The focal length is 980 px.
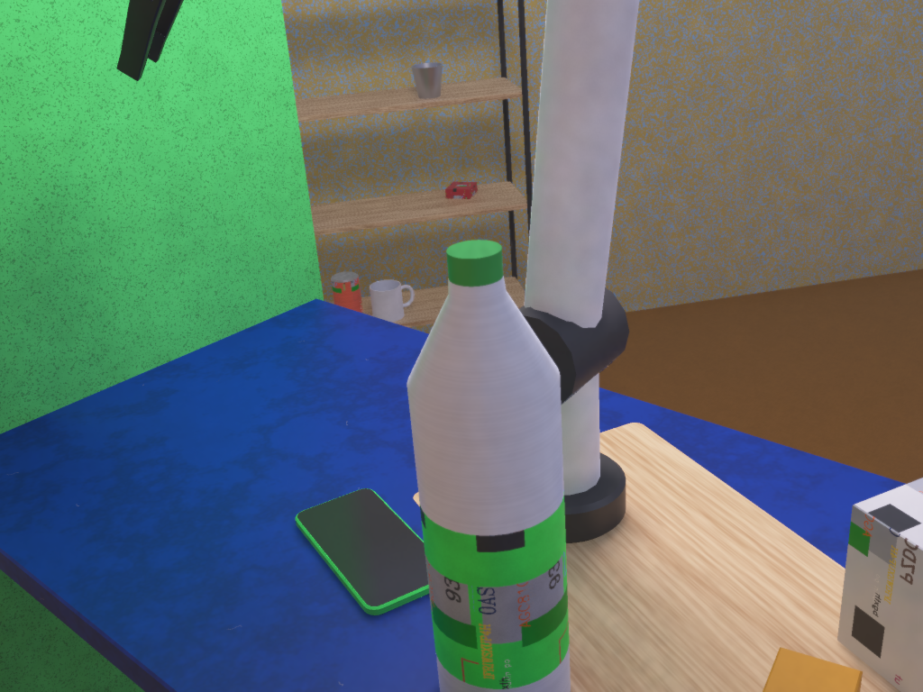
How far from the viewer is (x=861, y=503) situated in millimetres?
629

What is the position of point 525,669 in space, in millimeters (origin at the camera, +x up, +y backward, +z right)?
(-198, -601, 39)

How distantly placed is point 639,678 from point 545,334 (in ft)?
0.812

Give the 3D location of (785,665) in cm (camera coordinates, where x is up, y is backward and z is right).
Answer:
(-19.4, -59.6, 19.7)

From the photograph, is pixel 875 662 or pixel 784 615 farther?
pixel 784 615

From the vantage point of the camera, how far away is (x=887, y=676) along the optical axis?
0.639 m

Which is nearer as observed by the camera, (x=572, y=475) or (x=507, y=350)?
(x=507, y=350)

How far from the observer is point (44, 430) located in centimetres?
104.2

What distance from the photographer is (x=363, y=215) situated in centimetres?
252.0

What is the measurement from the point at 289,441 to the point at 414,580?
0.277 meters

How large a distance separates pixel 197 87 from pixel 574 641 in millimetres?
761

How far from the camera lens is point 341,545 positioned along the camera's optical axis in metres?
0.805

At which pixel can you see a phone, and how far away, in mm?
(368,550), 797 mm

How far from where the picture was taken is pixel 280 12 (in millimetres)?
1179

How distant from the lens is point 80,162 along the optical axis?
1.037 meters

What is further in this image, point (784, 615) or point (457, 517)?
point (784, 615)

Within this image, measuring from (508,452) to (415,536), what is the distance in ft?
0.976

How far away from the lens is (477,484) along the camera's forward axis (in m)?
0.542
